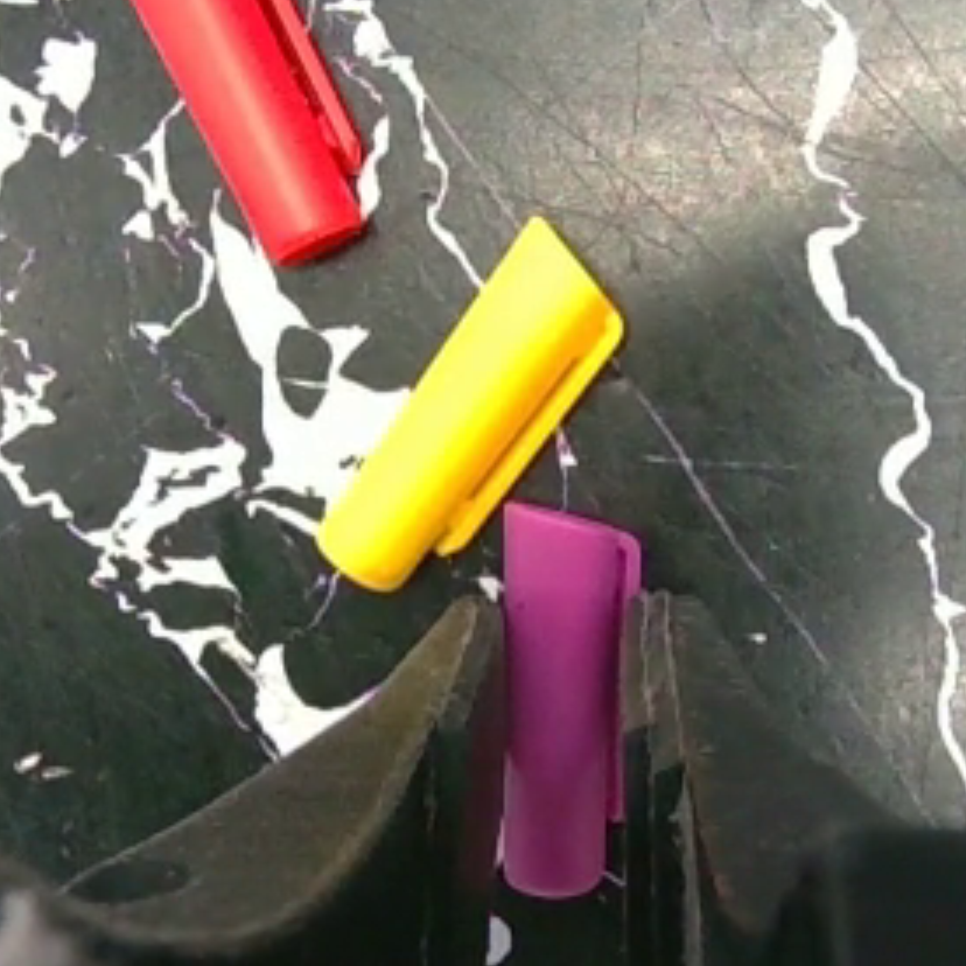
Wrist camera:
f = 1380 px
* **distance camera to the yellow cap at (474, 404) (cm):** 14
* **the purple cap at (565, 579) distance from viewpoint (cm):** 14
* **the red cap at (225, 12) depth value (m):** 0.14
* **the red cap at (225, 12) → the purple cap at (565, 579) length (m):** 0.07
